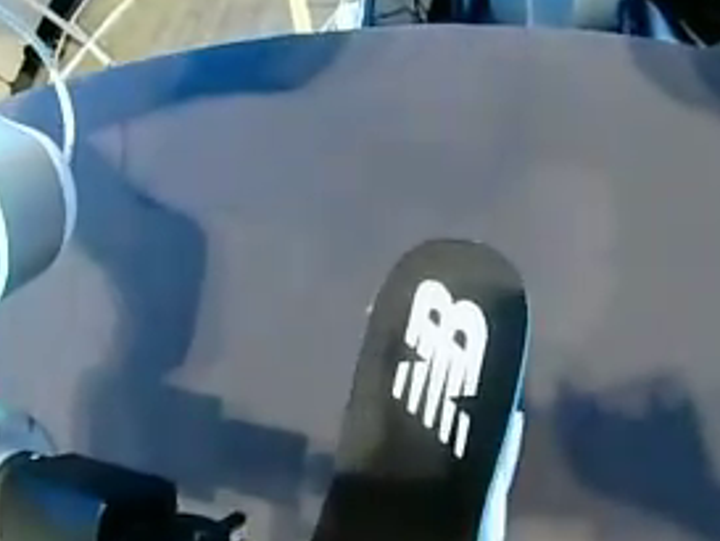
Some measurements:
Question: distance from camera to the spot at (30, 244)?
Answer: The depth of the spot at (30, 244) is 0.264 m.

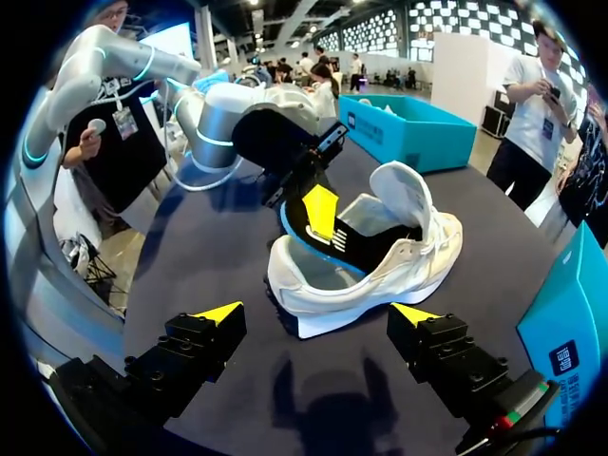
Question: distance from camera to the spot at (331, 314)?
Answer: The depth of the spot at (331, 314) is 0.199 m.

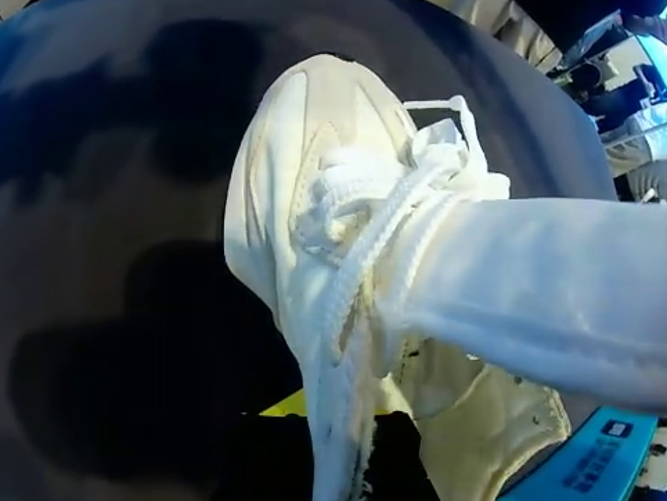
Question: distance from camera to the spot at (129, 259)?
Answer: The depth of the spot at (129, 259) is 0.137 m.

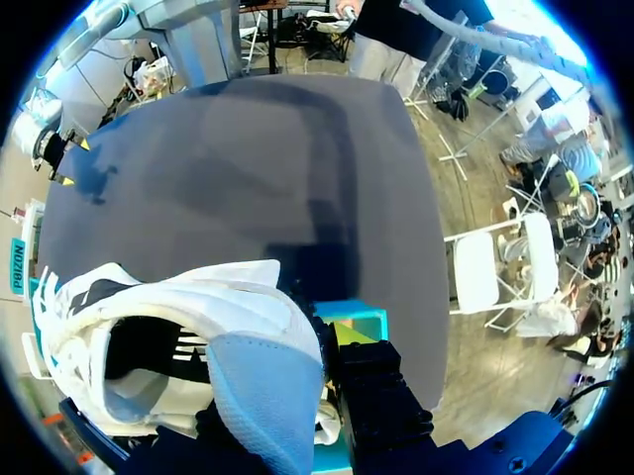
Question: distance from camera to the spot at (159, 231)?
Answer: The depth of the spot at (159, 231) is 0.372 m.

